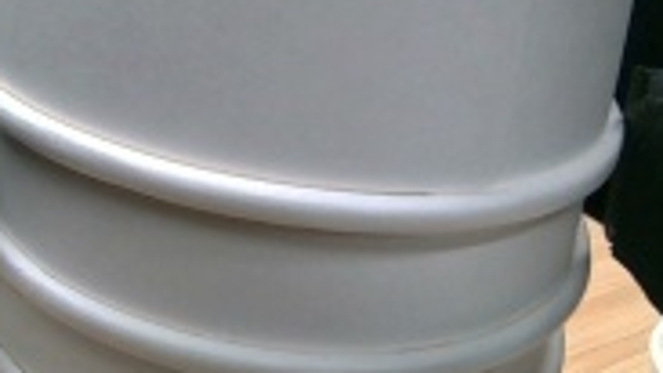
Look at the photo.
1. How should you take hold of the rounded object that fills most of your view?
I should grip it gently but firmly, since its smooth curved side could slip.
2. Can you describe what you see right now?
I see a close-up of a silvery-grey, rounded object with raised curved rims, with a dark shape and a light wood-like surface to its right.
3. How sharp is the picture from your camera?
Soft and slightly blurry.
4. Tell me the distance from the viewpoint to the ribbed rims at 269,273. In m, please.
0.07
